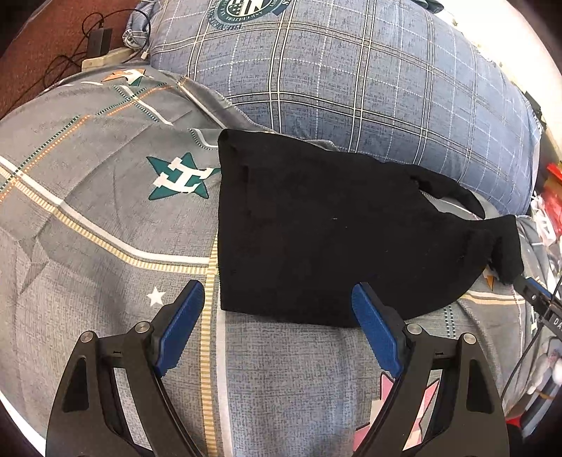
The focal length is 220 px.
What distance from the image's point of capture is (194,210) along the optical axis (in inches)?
8.23

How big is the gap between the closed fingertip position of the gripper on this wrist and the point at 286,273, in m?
0.030

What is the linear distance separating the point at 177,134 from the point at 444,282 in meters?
0.371

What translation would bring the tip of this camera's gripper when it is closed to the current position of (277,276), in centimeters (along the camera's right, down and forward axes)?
(0.0, -0.1, 2.7)

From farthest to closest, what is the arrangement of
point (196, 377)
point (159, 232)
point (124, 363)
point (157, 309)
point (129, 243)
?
point (159, 232) → point (129, 243) → point (157, 309) → point (196, 377) → point (124, 363)

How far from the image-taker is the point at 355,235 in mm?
190

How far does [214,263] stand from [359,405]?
0.513ft

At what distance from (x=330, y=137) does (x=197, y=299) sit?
1.227 ft

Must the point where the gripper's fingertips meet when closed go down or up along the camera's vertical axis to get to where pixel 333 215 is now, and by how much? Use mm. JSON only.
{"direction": "up", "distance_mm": 49}

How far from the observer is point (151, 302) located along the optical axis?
0.139 meters

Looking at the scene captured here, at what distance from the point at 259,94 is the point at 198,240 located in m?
0.289

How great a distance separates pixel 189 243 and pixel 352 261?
142 millimetres

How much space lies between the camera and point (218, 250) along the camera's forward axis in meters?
0.168

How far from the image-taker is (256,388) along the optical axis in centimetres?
11.0

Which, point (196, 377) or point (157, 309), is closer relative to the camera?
point (196, 377)

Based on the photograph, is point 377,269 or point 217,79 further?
point 217,79

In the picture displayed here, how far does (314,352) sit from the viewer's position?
128 millimetres

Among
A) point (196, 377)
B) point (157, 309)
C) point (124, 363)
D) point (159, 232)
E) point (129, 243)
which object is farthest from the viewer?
point (159, 232)

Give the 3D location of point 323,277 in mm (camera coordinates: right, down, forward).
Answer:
(35, 36, 161)

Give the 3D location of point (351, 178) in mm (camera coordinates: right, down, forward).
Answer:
(90, -64, 248)

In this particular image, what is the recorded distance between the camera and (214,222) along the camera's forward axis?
20.1cm

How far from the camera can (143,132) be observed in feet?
0.698

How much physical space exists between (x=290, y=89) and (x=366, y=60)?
163mm

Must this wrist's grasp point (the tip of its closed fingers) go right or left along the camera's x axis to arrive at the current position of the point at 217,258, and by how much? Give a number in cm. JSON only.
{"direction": "left", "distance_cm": 5.0}

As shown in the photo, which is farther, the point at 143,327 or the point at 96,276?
the point at 96,276

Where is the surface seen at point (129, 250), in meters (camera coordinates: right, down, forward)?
(-0.135, 0.018, 0.161)

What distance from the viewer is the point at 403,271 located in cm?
17.1
